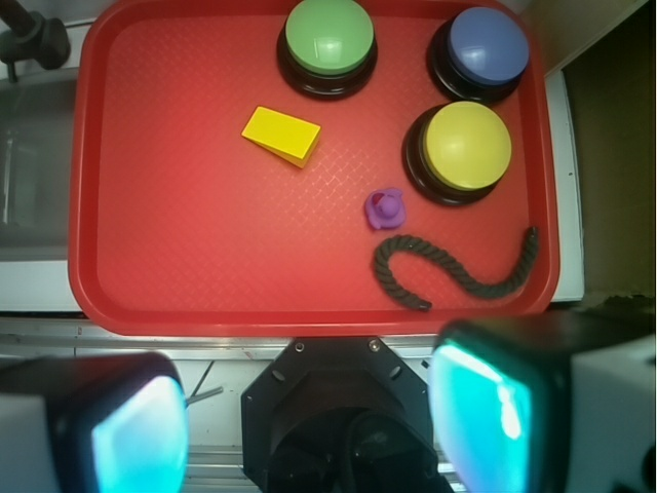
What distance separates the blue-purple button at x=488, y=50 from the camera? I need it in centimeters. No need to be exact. 25 centimeters from the camera.
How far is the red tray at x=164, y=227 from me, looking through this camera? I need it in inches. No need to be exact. Its depth is about 11 inches.
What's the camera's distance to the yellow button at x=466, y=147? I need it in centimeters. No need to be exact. Maybe 25 centimeters.
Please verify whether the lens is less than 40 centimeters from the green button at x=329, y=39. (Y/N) Y
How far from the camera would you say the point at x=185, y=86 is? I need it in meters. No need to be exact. Depth: 0.29 meters.
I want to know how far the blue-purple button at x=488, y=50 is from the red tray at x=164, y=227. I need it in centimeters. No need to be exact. That's roughly 30 centimeters.
